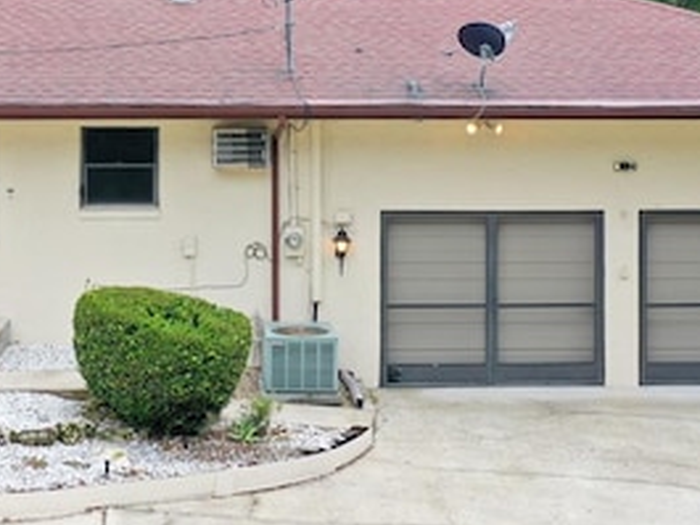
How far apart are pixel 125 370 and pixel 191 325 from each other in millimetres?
554

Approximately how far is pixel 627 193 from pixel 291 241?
3.28m

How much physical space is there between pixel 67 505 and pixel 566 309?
5.75 meters

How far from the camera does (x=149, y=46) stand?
37.3ft

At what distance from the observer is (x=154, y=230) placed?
34.0 ft

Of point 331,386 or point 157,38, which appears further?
point 157,38

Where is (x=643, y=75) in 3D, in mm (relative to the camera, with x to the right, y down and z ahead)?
(2946, -1916, 11134)

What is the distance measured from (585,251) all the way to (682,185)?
1135 mm

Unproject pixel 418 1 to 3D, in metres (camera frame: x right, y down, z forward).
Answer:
(0.86, -3.32, 13.54)

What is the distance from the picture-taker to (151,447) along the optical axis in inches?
296

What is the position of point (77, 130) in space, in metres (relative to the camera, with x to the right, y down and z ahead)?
(-2.67, -1.29, 10.22)

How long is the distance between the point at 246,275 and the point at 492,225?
243 centimetres

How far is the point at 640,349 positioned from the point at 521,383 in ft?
3.95

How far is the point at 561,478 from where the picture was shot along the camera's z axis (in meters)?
7.95

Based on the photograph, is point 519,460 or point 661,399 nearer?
point 519,460

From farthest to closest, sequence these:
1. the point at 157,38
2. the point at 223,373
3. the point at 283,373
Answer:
the point at 157,38
the point at 283,373
the point at 223,373

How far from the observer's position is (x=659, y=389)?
1081 centimetres

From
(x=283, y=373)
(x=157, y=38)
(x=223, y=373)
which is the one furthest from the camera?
(x=157, y=38)

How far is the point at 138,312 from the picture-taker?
746 cm

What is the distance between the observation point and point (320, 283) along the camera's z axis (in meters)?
10.4

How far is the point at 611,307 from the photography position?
10735 mm

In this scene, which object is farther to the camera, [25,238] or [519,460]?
[25,238]

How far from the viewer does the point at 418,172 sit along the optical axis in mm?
10411
